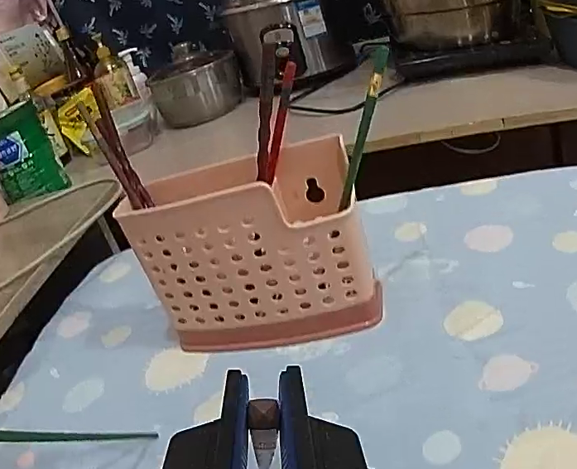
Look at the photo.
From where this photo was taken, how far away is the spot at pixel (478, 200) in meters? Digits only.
0.523
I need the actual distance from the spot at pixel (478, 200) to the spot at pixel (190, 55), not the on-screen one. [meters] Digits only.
0.666
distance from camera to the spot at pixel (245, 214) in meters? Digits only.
0.369
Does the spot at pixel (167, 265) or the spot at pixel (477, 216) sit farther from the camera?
spot at pixel (477, 216)
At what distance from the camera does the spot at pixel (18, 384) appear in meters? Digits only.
0.474
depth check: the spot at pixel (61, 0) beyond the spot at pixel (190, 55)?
Yep
